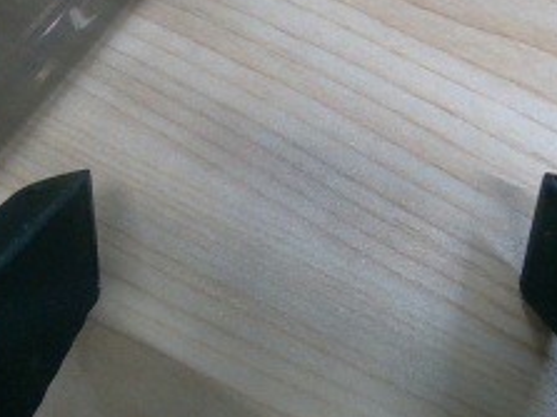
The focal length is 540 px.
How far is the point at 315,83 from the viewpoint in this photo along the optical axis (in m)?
0.122

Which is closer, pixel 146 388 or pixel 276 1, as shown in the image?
pixel 146 388

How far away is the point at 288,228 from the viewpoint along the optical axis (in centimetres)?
10.7

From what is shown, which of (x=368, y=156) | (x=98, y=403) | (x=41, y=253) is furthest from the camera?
(x=368, y=156)

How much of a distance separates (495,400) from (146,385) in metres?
0.059

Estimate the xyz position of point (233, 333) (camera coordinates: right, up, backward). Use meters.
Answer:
(-0.008, -0.022, -0.098)

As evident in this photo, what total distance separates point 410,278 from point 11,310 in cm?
6.9

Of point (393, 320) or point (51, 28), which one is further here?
point (51, 28)

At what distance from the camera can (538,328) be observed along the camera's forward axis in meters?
0.100

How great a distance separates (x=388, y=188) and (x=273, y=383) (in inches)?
1.74

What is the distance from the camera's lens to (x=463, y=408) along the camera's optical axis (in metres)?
0.094

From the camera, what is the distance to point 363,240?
0.348 feet

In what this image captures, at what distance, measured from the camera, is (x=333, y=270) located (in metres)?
0.103

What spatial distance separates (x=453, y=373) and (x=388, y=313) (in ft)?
0.048

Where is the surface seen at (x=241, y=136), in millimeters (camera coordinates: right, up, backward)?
(-8, 16, -115)

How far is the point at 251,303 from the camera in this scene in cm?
10.0

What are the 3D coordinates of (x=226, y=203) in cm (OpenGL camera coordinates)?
(-1.1, 0.1, -10.8)

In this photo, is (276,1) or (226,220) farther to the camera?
(276,1)

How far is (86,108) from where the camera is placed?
0.117 m

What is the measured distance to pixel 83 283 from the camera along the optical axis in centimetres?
9.2

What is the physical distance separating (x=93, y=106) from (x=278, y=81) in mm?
41

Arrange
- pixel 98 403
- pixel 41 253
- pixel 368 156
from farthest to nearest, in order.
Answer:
pixel 368 156 → pixel 98 403 → pixel 41 253

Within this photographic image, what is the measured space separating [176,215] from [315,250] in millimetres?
28
